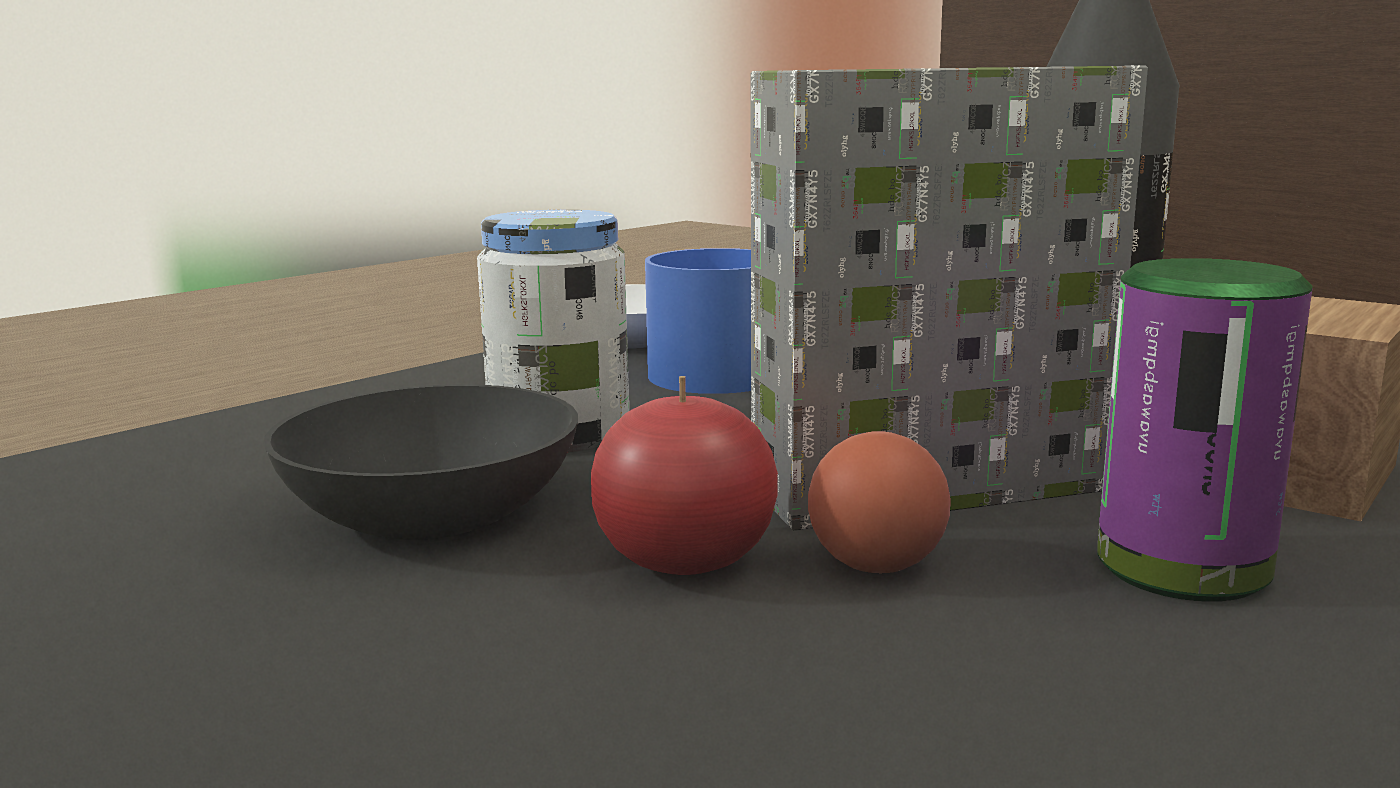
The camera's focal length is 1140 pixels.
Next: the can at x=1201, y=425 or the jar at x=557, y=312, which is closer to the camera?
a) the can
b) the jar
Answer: a
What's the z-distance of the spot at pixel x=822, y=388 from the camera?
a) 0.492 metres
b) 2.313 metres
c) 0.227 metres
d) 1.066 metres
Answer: a
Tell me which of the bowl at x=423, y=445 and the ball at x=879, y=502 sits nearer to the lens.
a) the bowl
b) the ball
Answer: b
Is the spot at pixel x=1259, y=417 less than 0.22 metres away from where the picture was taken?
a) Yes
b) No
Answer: b
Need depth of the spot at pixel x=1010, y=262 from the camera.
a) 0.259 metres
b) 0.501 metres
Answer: b
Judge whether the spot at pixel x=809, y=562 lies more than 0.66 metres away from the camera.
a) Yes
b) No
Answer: b
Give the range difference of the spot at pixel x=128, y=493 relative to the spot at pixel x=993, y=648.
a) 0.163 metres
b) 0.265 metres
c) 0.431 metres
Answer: a
